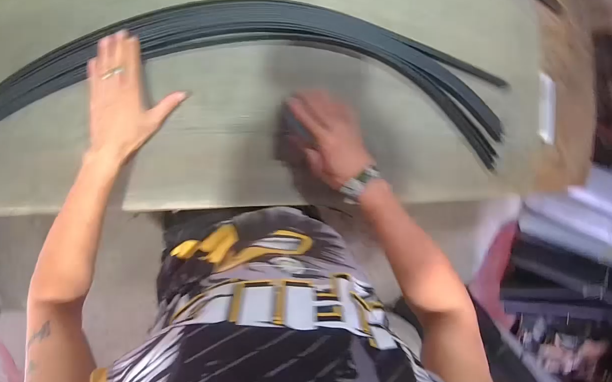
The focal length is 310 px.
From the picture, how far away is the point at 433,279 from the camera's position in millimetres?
363

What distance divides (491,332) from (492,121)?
1354 millimetres

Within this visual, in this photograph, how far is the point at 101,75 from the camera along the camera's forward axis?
0.33 metres

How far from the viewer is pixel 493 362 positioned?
4.690 feet

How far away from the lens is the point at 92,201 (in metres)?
0.31

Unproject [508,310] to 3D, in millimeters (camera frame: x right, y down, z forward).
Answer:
(1856, 1027, 2129)

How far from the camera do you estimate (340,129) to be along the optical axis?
1.460 feet

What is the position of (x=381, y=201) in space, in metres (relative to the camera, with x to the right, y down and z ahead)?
(0.103, 0.014, 0.408)

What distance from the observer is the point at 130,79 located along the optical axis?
343 millimetres

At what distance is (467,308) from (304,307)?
0.25m

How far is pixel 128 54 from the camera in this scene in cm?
34.1

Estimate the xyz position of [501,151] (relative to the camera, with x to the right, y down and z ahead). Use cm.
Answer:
(45.6, -8.8, 59.6)

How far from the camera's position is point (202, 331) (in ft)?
0.66

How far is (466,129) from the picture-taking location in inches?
22.20

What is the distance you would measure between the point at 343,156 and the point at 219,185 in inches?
8.15

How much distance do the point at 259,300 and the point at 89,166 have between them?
27.8 centimetres
